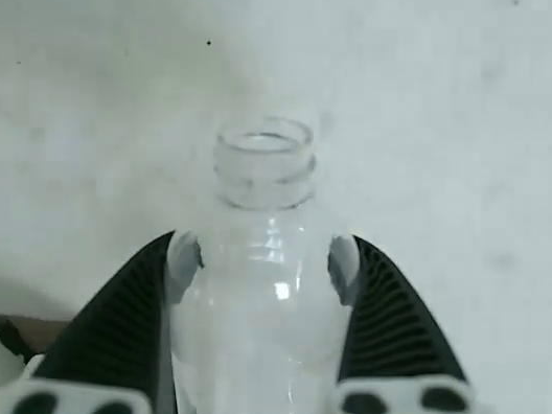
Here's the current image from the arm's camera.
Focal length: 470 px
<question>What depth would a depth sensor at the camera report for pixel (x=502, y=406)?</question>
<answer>22.3cm</answer>
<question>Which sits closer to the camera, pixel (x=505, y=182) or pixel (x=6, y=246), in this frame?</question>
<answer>Pixel (x=505, y=182)</answer>
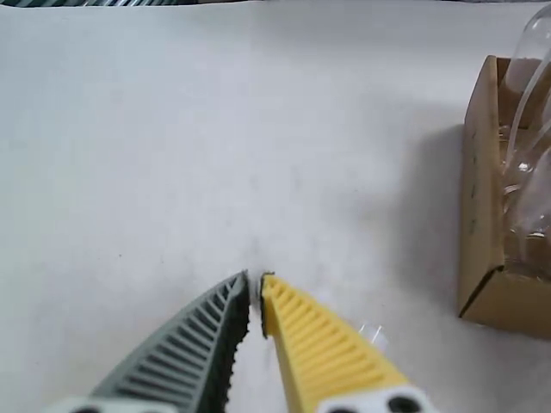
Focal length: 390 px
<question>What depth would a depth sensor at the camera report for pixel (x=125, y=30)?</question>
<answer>43.7cm</answer>
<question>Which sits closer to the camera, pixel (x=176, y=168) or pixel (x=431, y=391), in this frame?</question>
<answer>Pixel (x=431, y=391)</answer>
